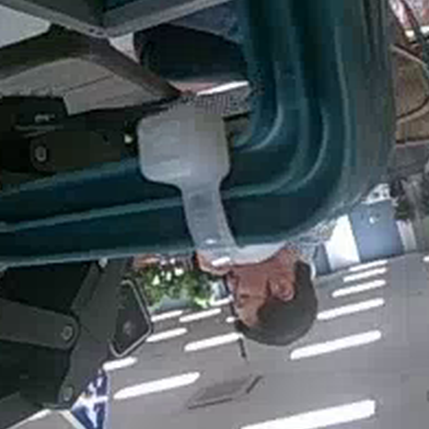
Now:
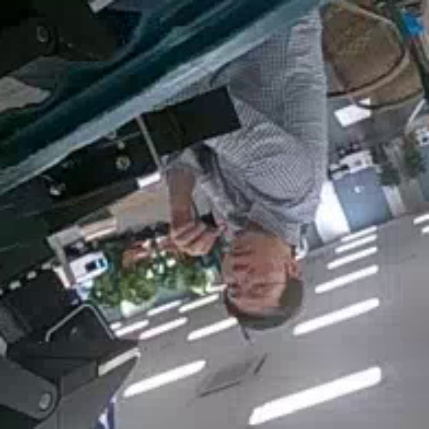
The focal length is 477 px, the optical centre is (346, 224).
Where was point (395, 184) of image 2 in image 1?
[409, 220]
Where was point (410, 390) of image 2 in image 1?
[402, 428]
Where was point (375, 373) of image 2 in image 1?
[368, 405]
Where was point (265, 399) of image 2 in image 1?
[256, 419]
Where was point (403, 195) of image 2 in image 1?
[417, 232]
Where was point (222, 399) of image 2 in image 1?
[212, 414]
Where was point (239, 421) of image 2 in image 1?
out of view
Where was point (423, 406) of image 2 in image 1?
out of view
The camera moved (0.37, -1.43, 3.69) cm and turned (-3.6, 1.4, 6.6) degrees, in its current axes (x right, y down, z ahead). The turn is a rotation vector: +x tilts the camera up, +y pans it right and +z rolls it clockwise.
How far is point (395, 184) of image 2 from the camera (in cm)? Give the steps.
Match in image 1: (409, 220)
Lens distortion: small
Without the rotation = (409, 220) rotated by (3.6, -1.4, -6.6) degrees = (395, 184)
Parallax in x = 395 − 395 = 0 px, too small to triangulate
Estimated depth ≈ 572.0 cm
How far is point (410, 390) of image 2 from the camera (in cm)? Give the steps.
Match in image 1: (402, 428)
Lens distortion: small
Without the rotation = (402, 428) rotated by (3.6, -1.4, -6.6) degrees = (410, 386)
Parallax in y = 386 − 390 = -4 px, too small to triangulate
Estimated depth ≈ 328.3 cm
